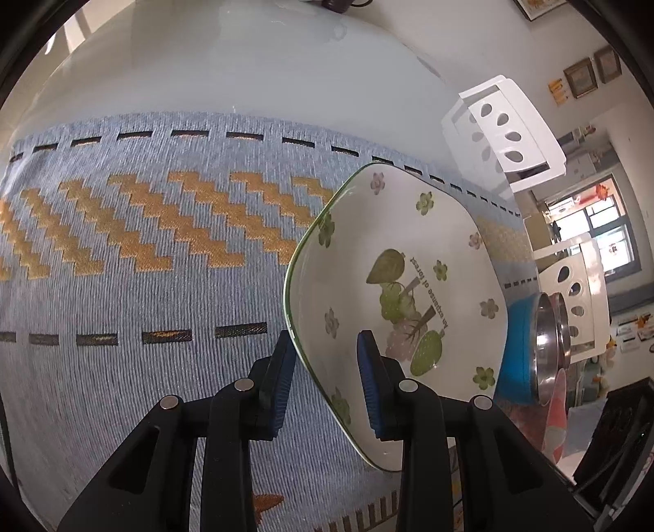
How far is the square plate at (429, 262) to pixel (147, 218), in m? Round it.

That's roughly 0.19 m.

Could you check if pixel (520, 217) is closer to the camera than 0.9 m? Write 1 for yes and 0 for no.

1

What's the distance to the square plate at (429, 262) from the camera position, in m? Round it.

0.18 m.

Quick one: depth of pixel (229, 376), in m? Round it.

The depth is 0.11 m.

